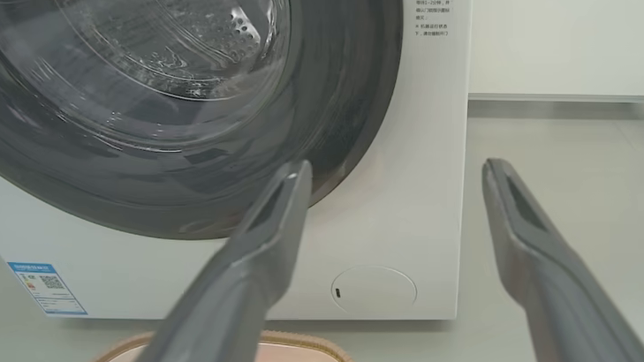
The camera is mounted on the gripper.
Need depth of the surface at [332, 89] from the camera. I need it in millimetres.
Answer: 398
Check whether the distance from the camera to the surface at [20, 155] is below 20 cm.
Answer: no
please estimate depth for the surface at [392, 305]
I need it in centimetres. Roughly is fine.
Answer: 59
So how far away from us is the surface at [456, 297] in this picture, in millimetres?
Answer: 563
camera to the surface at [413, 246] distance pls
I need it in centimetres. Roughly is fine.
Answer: 52
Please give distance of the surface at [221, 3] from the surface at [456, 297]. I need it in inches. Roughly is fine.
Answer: 17
